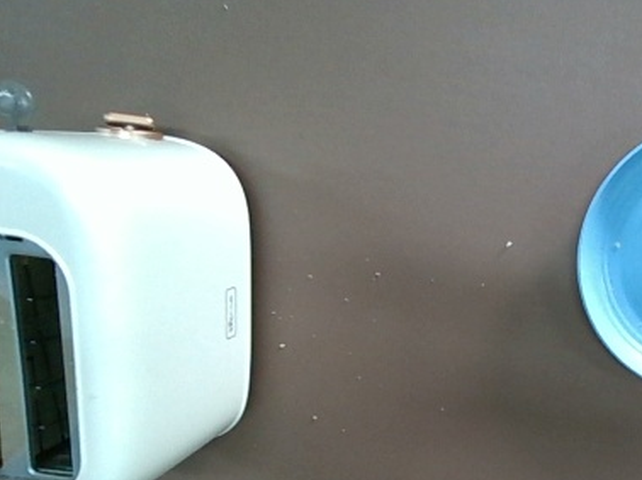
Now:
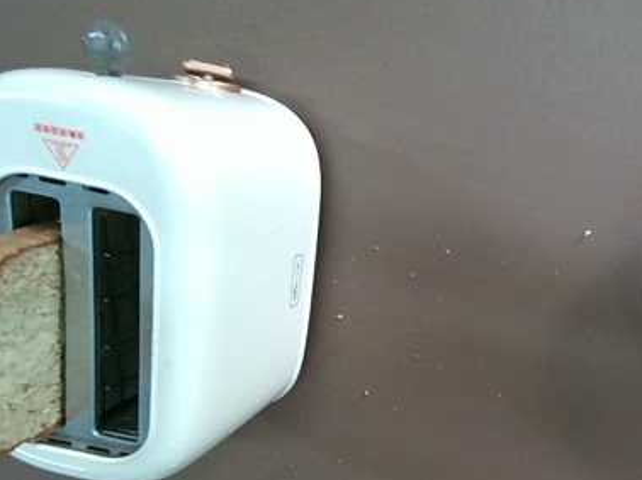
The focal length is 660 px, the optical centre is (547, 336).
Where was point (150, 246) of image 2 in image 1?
[65, 288]
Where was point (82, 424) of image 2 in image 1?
[18, 464]
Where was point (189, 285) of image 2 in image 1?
[107, 321]
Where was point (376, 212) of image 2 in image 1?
[306, 242]
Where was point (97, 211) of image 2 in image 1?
[15, 258]
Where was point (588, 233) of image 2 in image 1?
[509, 244]
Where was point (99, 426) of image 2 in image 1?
[35, 465]
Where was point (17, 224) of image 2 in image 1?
out of view
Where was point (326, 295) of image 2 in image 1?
[267, 326]
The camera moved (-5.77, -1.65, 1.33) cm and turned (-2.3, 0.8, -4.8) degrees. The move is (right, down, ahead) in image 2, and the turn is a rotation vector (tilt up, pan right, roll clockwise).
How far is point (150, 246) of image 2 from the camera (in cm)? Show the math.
Same point in image 1: (65, 288)
Lens distortion: too large to triangulate
Estimated depth ≈ 33.0 cm
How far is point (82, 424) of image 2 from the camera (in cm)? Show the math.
Same point in image 1: (18, 464)
Lens distortion: too large to triangulate
Estimated depth ≈ 36.4 cm
